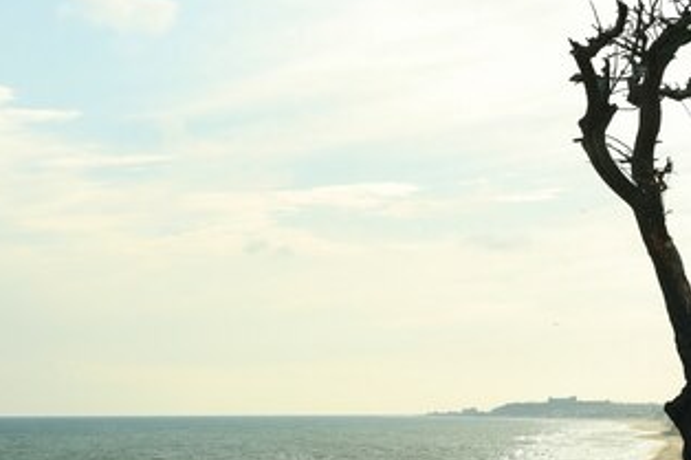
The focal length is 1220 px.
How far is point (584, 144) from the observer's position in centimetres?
1219

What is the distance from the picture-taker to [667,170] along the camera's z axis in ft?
39.7

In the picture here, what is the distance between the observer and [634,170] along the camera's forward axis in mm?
12013

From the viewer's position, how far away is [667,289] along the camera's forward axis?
38.7ft
